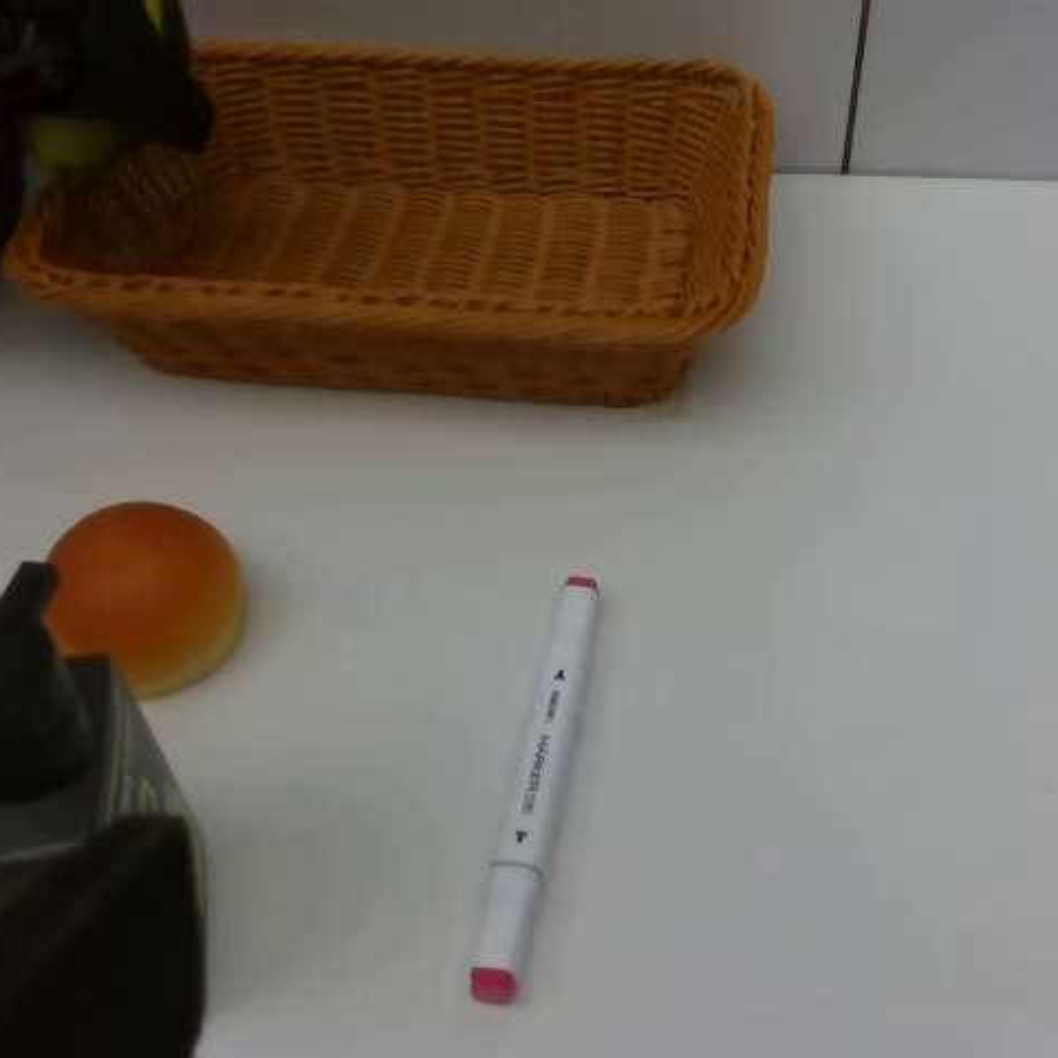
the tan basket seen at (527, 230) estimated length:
29.3 cm
